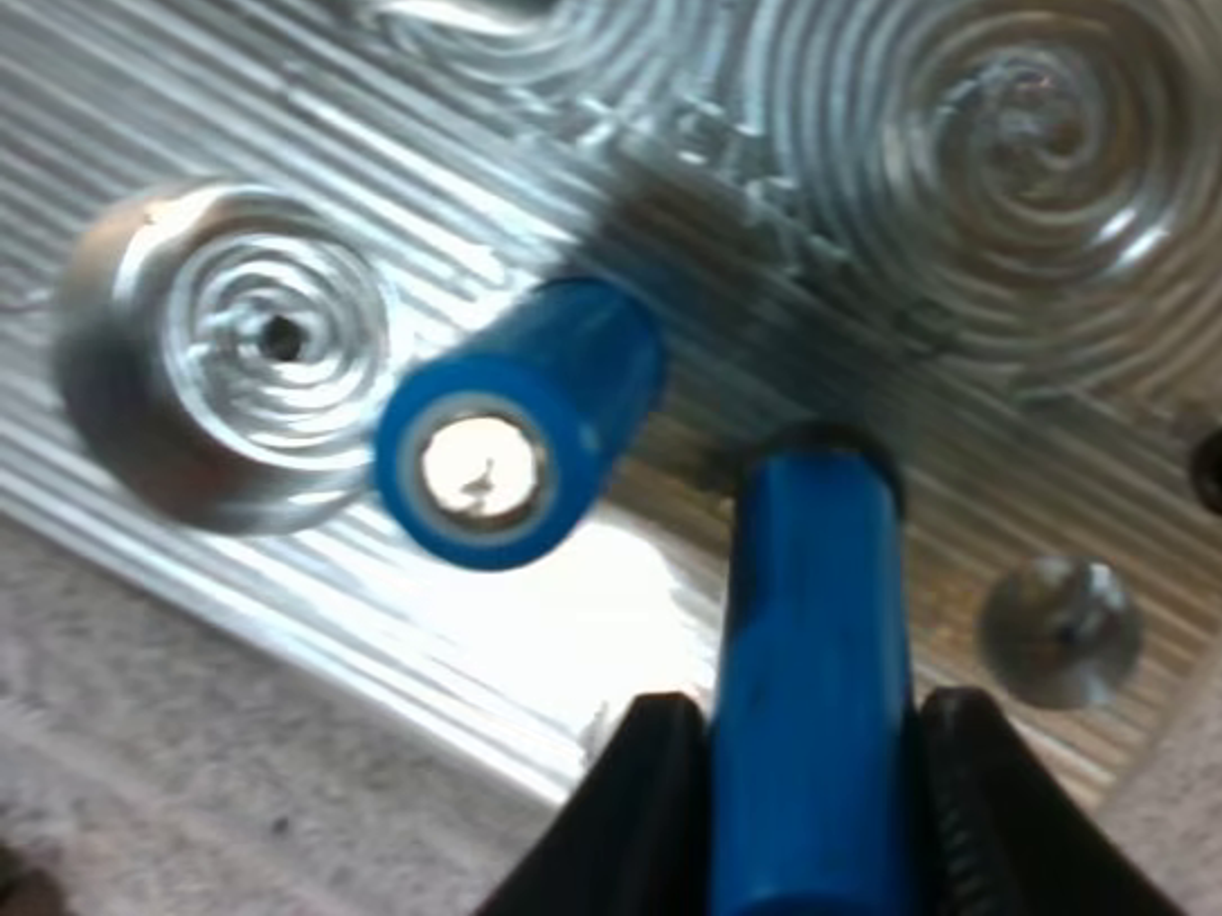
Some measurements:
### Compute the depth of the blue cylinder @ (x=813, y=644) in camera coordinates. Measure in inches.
approx. 4.4 in

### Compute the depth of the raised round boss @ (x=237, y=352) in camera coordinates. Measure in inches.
approx. 6.2 in

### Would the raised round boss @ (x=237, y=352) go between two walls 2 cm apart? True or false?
false

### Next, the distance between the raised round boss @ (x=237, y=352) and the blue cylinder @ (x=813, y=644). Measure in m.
approx. 0.082 m

